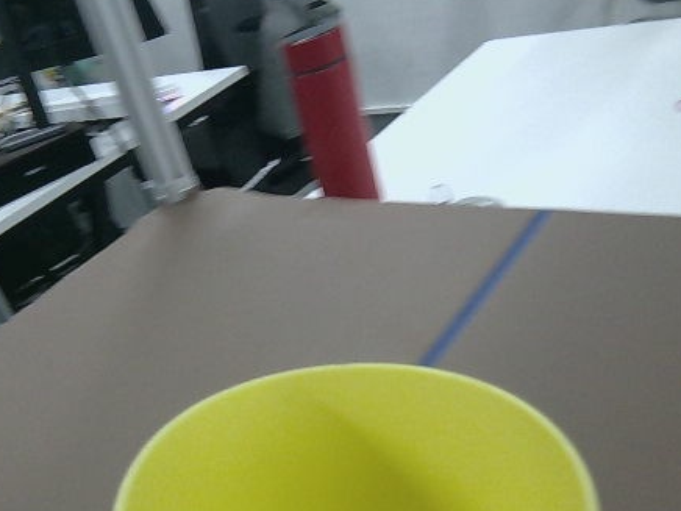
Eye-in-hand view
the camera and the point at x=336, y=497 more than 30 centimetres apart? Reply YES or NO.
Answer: NO
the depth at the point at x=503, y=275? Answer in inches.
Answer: roughly 19.7 inches
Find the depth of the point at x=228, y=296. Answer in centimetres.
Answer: roughly 57.1 centimetres
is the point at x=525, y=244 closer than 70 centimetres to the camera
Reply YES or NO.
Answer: YES
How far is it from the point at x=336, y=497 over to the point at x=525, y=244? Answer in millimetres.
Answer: roughly 415 millimetres
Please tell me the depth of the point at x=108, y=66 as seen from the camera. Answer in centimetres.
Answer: roughly 70.8 centimetres
